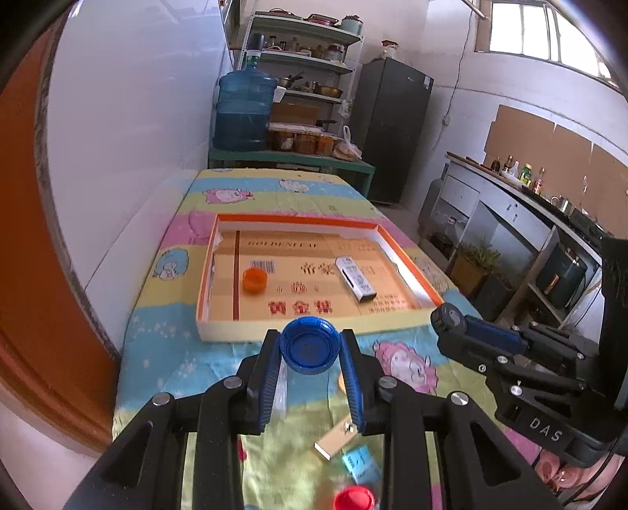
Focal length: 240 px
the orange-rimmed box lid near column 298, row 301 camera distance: 0.29 m
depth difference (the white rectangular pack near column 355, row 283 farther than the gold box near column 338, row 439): 0.16 m
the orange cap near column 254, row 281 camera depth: 0.28 m
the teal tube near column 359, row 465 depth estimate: 0.14 m
